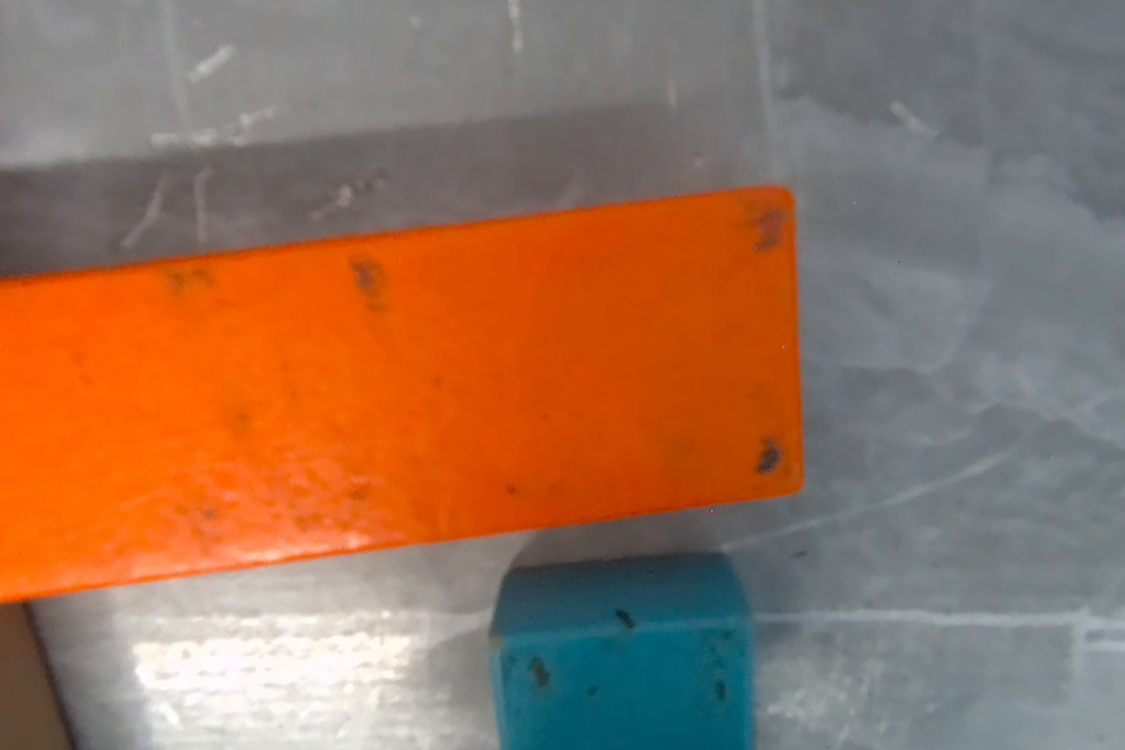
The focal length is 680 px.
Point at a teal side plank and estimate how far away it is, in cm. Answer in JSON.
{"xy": [624, 662], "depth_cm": 7.7}
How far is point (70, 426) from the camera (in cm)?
6.6
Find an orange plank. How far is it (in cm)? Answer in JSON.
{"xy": [172, 418], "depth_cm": 6.7}
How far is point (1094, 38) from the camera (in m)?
0.075
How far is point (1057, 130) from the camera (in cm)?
7.8
